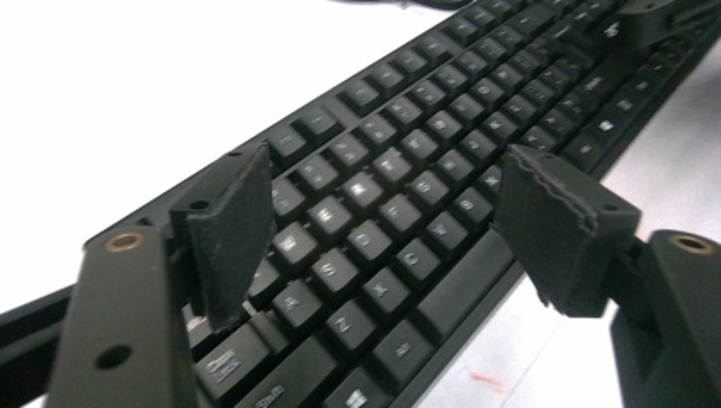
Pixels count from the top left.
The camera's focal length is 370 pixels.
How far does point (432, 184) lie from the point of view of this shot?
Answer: 16.7 cm
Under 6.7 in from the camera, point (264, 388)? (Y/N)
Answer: Y
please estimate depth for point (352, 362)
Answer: 13.3 cm
